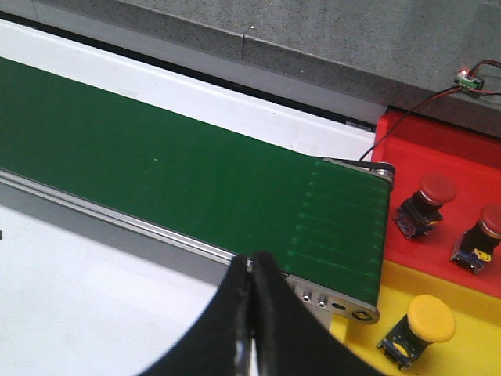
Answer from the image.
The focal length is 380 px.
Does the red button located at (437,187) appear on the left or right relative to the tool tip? From what I can see, right.
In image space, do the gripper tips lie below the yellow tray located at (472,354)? No.
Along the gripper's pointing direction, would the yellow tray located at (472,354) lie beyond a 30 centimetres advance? no
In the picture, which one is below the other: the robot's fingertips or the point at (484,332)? The point at (484,332) appears below the robot's fingertips in the picture.
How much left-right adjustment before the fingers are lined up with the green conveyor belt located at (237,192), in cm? 1.5 centimetres to the left, approximately.
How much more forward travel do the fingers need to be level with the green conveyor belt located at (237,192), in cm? Approximately 25.5 centimetres.
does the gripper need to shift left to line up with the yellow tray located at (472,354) no
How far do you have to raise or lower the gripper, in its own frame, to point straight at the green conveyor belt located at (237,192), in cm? Move 7.5 centimetres down.
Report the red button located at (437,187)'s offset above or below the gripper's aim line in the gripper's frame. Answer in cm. Shift 7.9 centimetres down.
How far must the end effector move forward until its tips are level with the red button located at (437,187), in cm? 27.8 centimetres along the approach axis.
